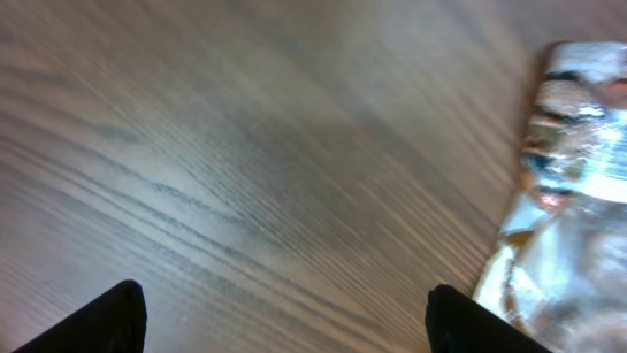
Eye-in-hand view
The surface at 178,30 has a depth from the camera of 0.172 m.
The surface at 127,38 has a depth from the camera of 0.173 m.
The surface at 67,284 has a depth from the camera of 0.224 m.
